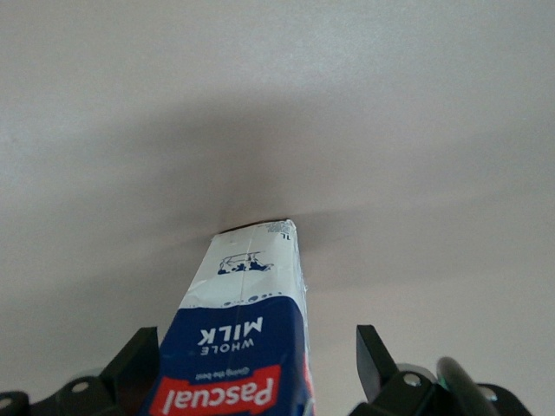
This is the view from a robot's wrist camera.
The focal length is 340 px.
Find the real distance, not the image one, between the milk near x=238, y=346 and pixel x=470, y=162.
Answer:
24.4 cm
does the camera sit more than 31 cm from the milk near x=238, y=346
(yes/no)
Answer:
no
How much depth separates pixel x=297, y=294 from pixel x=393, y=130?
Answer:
8.9 cm
